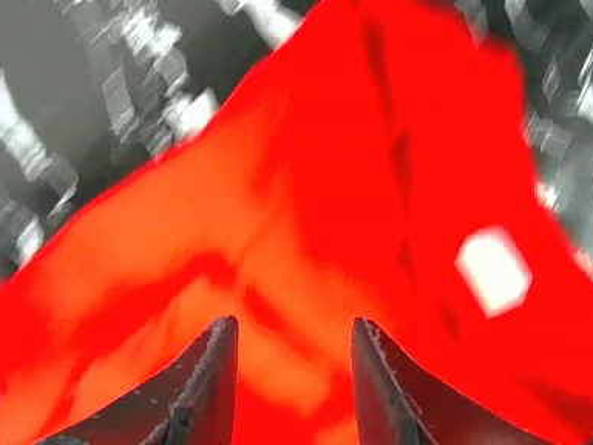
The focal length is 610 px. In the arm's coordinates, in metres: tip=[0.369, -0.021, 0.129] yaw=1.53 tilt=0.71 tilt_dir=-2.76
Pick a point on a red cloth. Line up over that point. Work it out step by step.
Red cloth: at (329, 197)
Going straight down, the gripper lands at: (383, 242)
Offset right in the picture ≈ -0.022 m
Offset up in the picture ≈ 0.018 m
Picture right, in the arm's axes = (cos(yaw), sin(yaw)) = (cos(1.53), sin(1.53)) = (0.041, 0.999)
Picture up, in the arm's axes = (-sin(yaw), cos(yaw)) = (-0.999, 0.041)
Move = offset right · picture right + offset up · picture up = -0.022 · (0.041, 0.999) + 0.018 · (-0.999, 0.041) = (-0.019, -0.021) m
New position = tip + move = (0.369, -0.021) + (-0.019, -0.021) = (0.350, -0.042) m
Distance to move = √((-0.019)² + (-0.021)²) = 0.028 m
Already lined up (within 0.02 m)? 0.028 ≥ 0.02, so no
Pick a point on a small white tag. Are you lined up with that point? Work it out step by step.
Small white tag: at (490, 263)
Going straight down, the gripper lands at: (383, 242)
Offset right in the picture ≈ 0.042 m
Offset up in the picture ≈ -0.005 m
Picture right, in the arm's axes = (cos(yaw), sin(yaw)) = (cos(1.53), sin(1.53)) = (0.041, 0.999)
Picture up, in the arm's axes = (-sin(yaw), cos(yaw)) = (-0.999, 0.041)
Move = offset right · picture right + offset up · picture up = 0.042 · (0.041, 0.999) + (-0.005) · (-0.999, 0.041) = (0.007, 0.042) m
New position = tip + move = (0.369, -0.021) + (0.007, 0.042) = (0.376, 0.021) m
Distance to move = √(0.007² + 0.042²) = 0.043 m
Lined up (within 0.02 m)? 0.043 ≥ 0.02, so no
